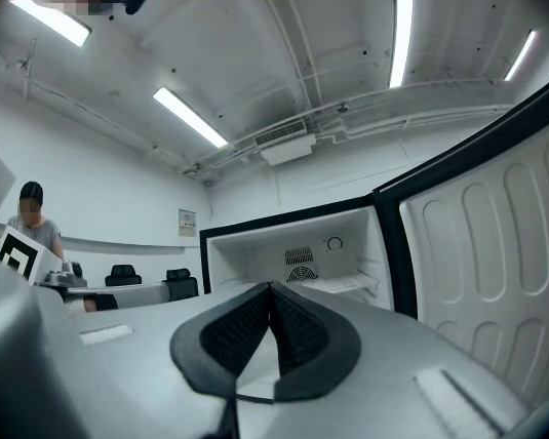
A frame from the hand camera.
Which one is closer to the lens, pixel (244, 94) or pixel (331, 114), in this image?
pixel (244, 94)

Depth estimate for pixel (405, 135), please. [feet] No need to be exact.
7

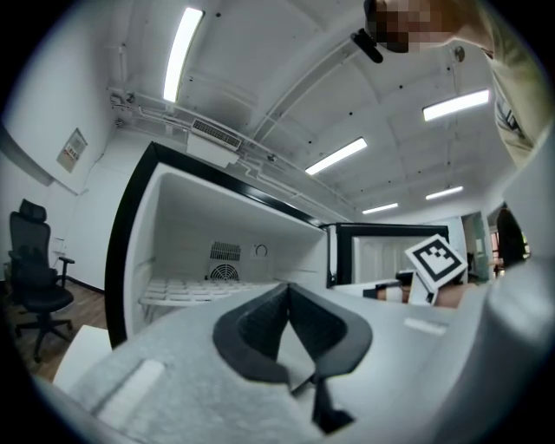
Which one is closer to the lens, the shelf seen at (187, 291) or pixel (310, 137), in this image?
shelf seen at (187, 291)

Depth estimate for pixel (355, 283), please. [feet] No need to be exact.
1

